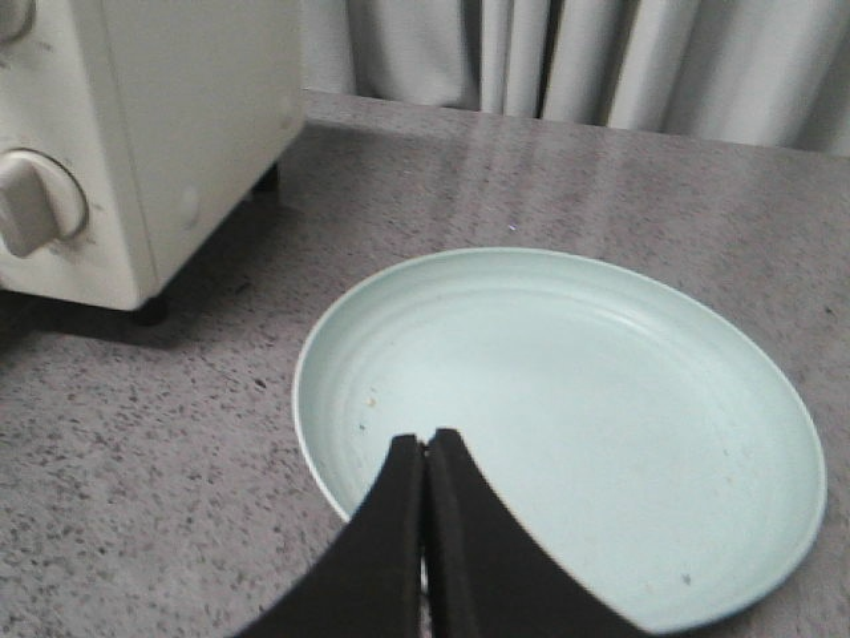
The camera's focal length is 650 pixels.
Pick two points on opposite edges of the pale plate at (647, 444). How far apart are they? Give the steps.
True size ~ 19.5 cm
Opposite edges: (313, 329), (820, 518)
Size in pixels = sqrt((820 - 313)**2 + (518 - 329)**2) = 541 px
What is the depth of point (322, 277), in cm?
35.2
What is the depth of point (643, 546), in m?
0.231
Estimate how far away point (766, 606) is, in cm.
21.9
